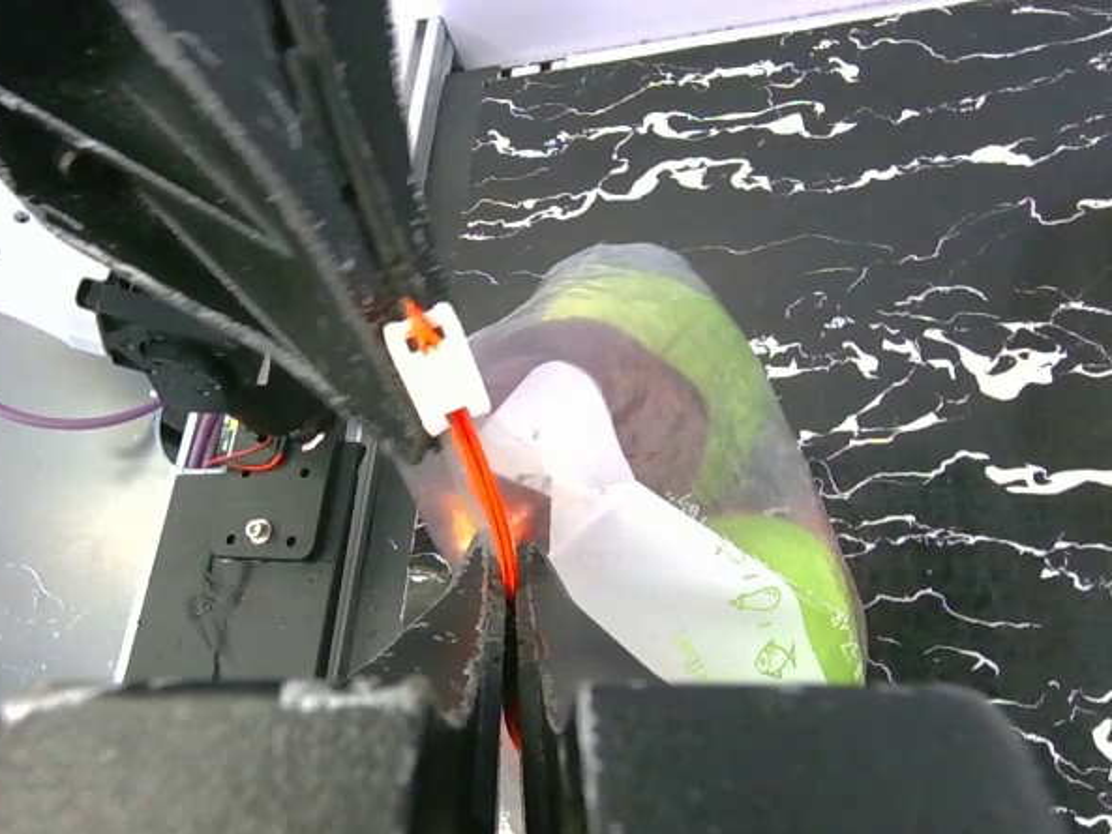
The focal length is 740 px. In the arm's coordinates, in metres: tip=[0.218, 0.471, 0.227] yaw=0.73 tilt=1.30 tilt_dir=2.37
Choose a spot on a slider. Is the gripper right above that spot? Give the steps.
Slider: at (443, 355)
Where the gripper would land: (634, 680)
Gap right in the image ≈ 0.003 m
Gap up in the image ≈ 0.016 m
Image right, in the arm's axes = (cos(yaw), sin(yaw)) = (cos(0.73), sin(0.73)) = (0.745, 0.667)
Image up, in the arm's axes = (-sin(yaw), cos(yaw)) = (-0.667, 0.745)
Move = gap right * image right + gap up * image up = 0.003 * (0.745, 0.667) + 0.016 * (-0.667, 0.745) = (-0.008, 0.014) m
Target = tip + move = (0.218, 0.471) + (-0.008, 0.014) = (0.210, 0.485) m
Length of the move = sqrt((-0.008)^2 + 0.014^2) = 0.016 m
Lined up (within 0.02 m)? 0.016 < 0.02, so yes
